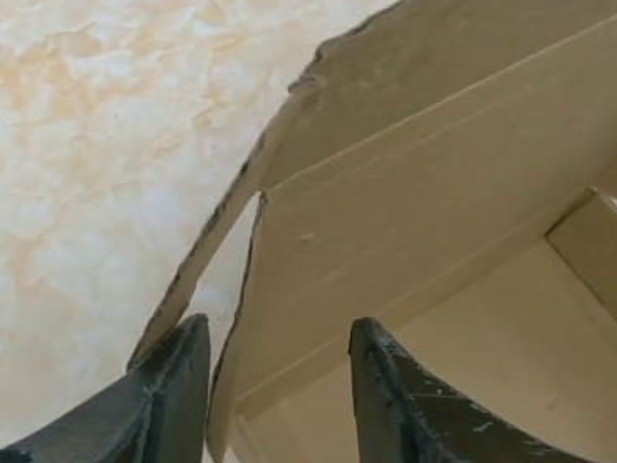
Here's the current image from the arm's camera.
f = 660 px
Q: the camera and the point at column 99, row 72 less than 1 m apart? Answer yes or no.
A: yes
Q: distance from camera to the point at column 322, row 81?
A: about 0.133 m
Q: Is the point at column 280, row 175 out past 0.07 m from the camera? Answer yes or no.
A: yes
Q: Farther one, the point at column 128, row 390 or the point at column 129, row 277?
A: the point at column 129, row 277
